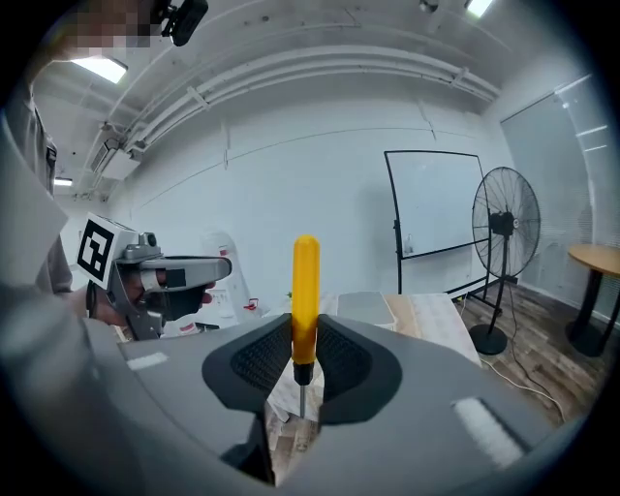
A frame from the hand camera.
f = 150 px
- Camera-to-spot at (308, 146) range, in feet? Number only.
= 4.4
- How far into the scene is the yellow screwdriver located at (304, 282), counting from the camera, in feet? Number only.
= 0.3
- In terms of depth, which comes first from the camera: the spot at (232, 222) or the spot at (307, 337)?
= spot at (307, 337)
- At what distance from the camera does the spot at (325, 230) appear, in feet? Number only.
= 4.6
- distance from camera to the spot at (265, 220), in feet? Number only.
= 4.8
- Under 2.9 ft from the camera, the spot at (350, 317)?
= yes
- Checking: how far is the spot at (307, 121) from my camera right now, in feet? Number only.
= 4.3
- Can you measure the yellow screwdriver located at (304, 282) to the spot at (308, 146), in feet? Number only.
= 5.3
